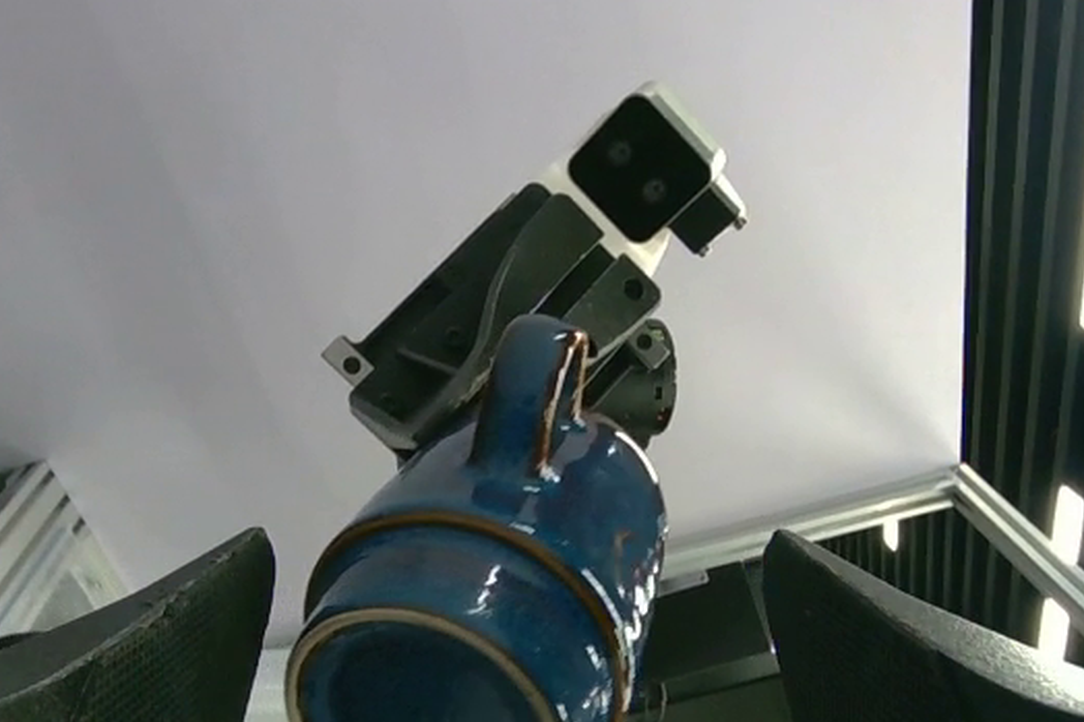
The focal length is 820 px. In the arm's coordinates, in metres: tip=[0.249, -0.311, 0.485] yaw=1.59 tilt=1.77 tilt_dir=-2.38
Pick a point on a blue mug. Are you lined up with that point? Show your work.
Blue mug: pixel (464, 660)
Going straight down, the gripper lands at: (515, 536)
Offset right in the picture ≈ 0.012 m, after correcting for the viewing angle (in raw pixels, the point is left of the landing spot)
Offset up in the picture ≈ -0.024 m
Picture right, in the arm's axes = (cos(yaw), sin(yaw)) = (cos(1.59), sin(1.59)) = (-0.019, 1.000)
Picture up, in the arm's axes = (-sin(yaw), cos(yaw)) = (-1.000, -0.019)
Move = offset right × picture right + offset up × picture up = 0.012 × (-0.019, 1.000) + (-0.024) × (-1.000, -0.019) = (0.024, 0.012) m
New position = tip + move = (0.249, -0.311) + (0.024, 0.012) = (0.273, -0.299) m
Length of the move = √(0.024² + 0.012²) = 0.027 m
Lined up (within 0.02 m)? 0.027 ≥ 0.02, so no
